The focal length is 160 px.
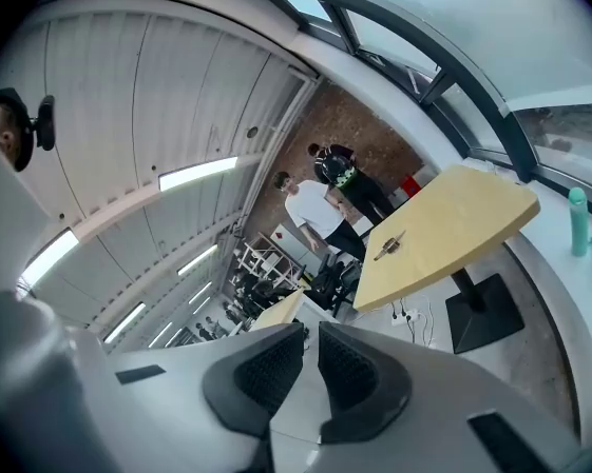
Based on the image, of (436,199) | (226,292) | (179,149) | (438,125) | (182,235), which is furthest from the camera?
(226,292)

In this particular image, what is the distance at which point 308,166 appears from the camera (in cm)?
313.7

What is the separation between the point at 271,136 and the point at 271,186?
1.16 metres

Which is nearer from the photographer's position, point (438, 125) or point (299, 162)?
point (438, 125)

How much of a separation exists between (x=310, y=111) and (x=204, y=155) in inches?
79.58

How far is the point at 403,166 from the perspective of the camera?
226.2 cm

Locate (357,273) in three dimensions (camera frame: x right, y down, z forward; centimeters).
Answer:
(87.8, 53.3, 215.3)

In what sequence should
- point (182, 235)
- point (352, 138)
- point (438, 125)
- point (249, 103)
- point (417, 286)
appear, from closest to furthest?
point (417, 286) < point (438, 125) < point (249, 103) < point (352, 138) < point (182, 235)

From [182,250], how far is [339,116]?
13.952 ft

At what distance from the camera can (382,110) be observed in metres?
1.37

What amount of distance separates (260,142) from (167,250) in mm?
3025

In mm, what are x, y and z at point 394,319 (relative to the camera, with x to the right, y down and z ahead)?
(789, 680, 1059)

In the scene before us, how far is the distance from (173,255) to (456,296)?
454.2cm

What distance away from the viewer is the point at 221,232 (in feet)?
14.75

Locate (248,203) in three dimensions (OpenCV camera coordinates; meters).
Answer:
(-1.207, -0.830, 3.971)

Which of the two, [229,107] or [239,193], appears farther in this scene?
[239,193]

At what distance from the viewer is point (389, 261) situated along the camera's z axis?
53.9cm

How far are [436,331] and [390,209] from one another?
65.67 inches

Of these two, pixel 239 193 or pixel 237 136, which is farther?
pixel 239 193

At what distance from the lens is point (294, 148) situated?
306.0 centimetres

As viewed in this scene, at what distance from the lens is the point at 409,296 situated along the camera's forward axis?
3.680 ft

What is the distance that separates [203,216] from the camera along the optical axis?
3.40 metres

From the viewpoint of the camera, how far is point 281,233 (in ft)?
11.45
